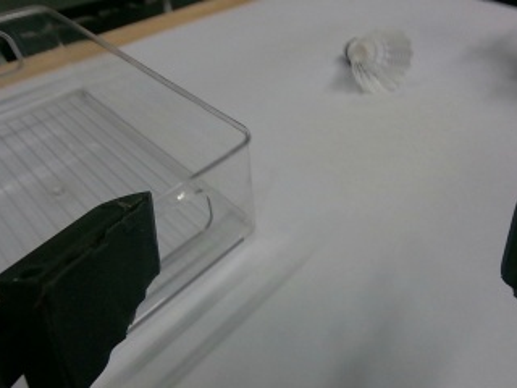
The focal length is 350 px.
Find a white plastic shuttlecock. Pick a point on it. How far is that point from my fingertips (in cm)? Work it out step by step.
Where the fingertips would meet: pixel (327, 217), depth ≈ 11.4 cm
White plastic shuttlecock: pixel (377, 52), depth ≈ 36.8 cm
Ahead = object depth - fingertip depth = 36.8 - 11.4 = 25.4 cm
Right of the fingertips ≈ 7.4 cm
Down from the fingertips ≈ -15.7 cm
Straight-line distance = √(ahead² + right² + down²) = √(25.4² + 7.4² + (-15.7)²) = 30.8 cm
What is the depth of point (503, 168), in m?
0.287
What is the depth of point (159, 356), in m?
0.180
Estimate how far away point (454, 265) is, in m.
0.223
